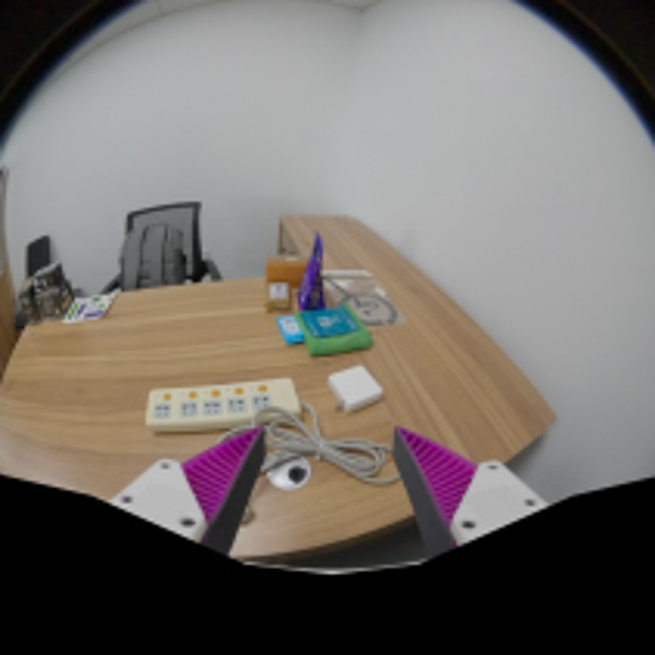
How far away from the viewer does the point at column 547, row 426 sit? Give it in mm. A rough figure will do.
Answer: The point at column 547, row 426 sits about 457 millimeters away.
From the camera's viewpoint, is the point at column 504, row 277 closer in than the point at column 262, row 246? True or false?
Answer: True.
Distance of the point at column 159, row 442 from the lens? Give it in mm. A rough figure will do.
Answer: Maybe 357 millimeters.
Tell me the distance from the camera to the point at column 408, row 265. Give it in mm. A rough figure will do.
Answer: Depth: 1063 millimeters.
Depth estimate for the point at column 343, row 221, please. Give it in mm. A rough figure will do.
Answer: It's roughly 1437 millimeters from the lens.
What depth does the camera see the point at column 358, row 190 at? Give it in mm. A rough figure will do.
Answer: The camera is 1445 millimeters from the point at column 358, row 190.
Quick check: how far is the point at column 547, row 426 from the point at column 358, row 190? Give it in mm. A rough figure will do.
Answer: Roughly 1481 millimeters.
The point at column 408, row 265 to the point at column 262, row 246, how far? Give it in mm. A rough figure will do.
Answer: Roughly 1154 millimeters in a straight line.
